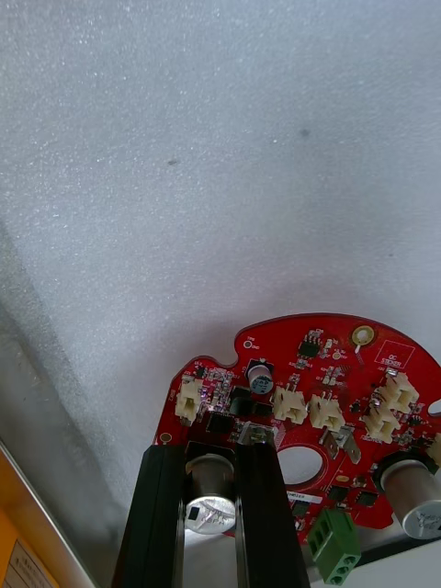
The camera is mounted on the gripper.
For the spot at pixel [262, 119] versus the spot at pixel [80, 376], closer to the camera is the spot at pixel [262, 119].
For the spot at pixel [228, 292] versus the spot at pixel [385, 344], closer to the camera is the spot at pixel [385, 344].
For the spot at pixel [96, 68] versus the spot at pixel [329, 195], closer to the camera is the spot at pixel [96, 68].
